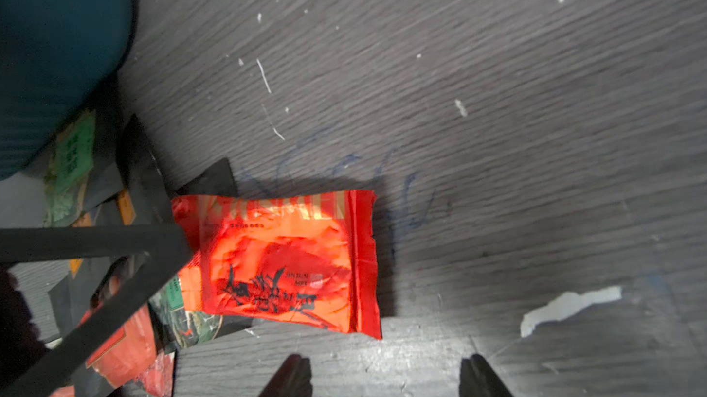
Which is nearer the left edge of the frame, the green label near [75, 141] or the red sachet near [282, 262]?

the green label

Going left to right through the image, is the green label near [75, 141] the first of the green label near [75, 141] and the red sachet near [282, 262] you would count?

yes

